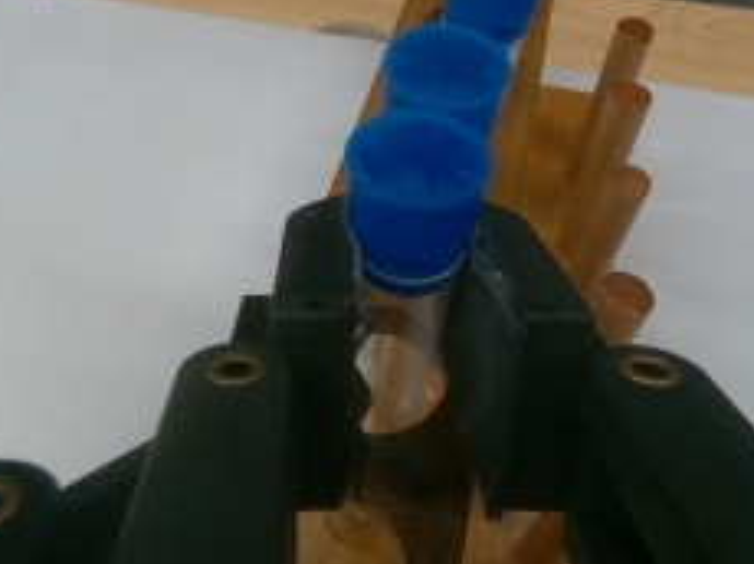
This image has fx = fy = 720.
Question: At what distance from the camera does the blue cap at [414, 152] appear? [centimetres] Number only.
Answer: 8

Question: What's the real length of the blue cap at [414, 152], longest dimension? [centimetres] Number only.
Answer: 2

